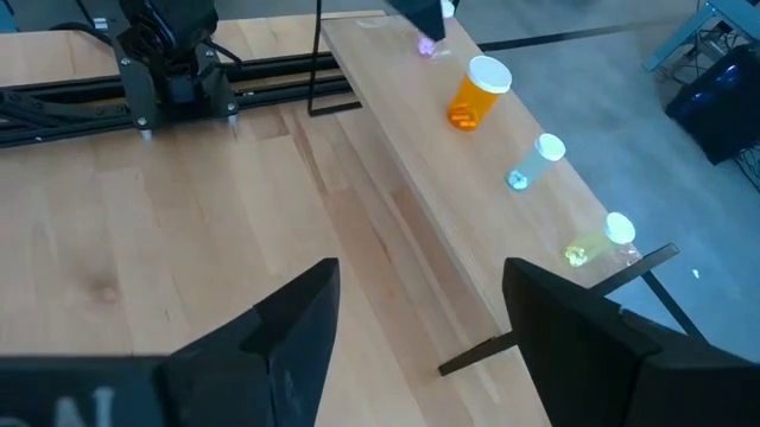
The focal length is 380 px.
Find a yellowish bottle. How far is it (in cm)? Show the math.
Pixel: (615, 235)
Endpoints: (564, 256), (631, 222)
Span in pixels = sqrt((631 - 564)^2 + (256 - 222)^2) = 75 px
True span ≈ 6.6 cm
Depth = focal length * true span / span in pixels = 380 * 6.6 / 75 = 33.4 cm
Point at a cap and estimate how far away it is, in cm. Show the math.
Pixel: (550, 146)
Endpoints: (539, 136), (561, 157)
Span in pixels = sqrt((561 - 539)^2 + (157 - 136)^2) = 30 px
True span ≈ 2.8 cm
Depth = focal length * true span / span in pixels = 380 * 2.8 / 30 = 35.5 cm
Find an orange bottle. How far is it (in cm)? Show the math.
Pixel: (487, 82)
Endpoints: (463, 129), (496, 61)
Span in pixels = sqrt((496 - 463)^2 + (129 - 61)^2) = 76 px
True span ≈ 7.5 cm
Depth = focal length * true span / span in pixels = 380 * 7.5 / 76 = 37.5 cm
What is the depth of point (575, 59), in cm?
242.5
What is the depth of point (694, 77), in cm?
255.8
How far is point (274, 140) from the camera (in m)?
0.531
